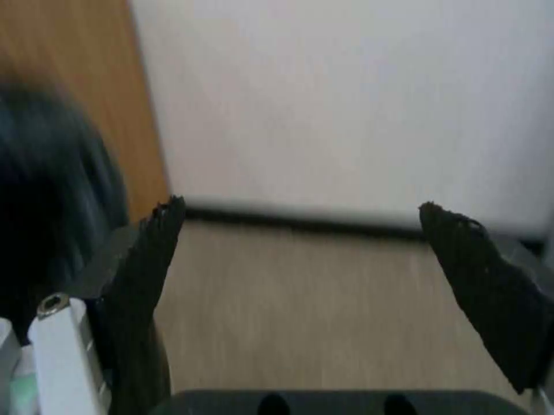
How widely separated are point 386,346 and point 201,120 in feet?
1.66

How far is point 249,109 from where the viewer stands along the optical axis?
59.7 cm

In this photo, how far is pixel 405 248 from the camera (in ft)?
2.01

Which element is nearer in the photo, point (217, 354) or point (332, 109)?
point (217, 354)

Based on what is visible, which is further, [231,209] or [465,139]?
[231,209]

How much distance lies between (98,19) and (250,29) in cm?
26.3

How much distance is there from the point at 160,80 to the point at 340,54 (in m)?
0.38

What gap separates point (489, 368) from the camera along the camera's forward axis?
17.04 inches

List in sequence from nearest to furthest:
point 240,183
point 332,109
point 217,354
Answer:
point 217,354 < point 332,109 < point 240,183

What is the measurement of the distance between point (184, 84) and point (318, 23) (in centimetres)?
29.5

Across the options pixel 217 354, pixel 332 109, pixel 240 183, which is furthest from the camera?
pixel 240 183

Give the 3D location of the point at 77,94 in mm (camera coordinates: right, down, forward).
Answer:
(-324, -140, 448)

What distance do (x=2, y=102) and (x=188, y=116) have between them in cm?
47.1

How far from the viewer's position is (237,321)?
509 millimetres

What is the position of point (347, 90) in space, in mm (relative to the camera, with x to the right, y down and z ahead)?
(134, -174, 542)

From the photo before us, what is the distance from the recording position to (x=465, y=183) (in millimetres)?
578

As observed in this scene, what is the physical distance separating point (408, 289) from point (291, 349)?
0.25m

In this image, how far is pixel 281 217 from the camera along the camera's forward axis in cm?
69.2

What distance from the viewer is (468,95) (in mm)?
506

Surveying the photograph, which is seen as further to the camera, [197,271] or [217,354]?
[197,271]

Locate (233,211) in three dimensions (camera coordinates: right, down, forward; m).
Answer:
(-0.113, 0.003, 0.713)

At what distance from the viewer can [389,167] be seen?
1.945 feet

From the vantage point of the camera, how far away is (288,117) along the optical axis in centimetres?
58.9
